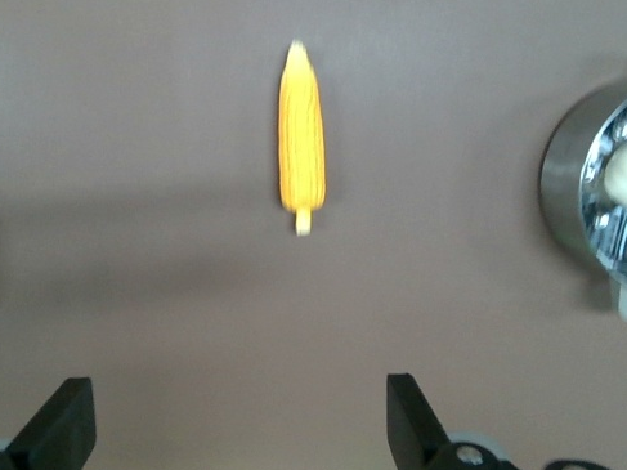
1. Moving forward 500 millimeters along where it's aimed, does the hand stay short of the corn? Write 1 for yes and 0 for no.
0
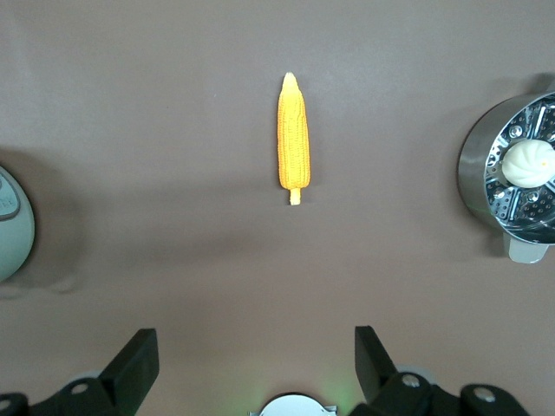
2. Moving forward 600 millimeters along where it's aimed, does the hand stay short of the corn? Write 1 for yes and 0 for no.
0
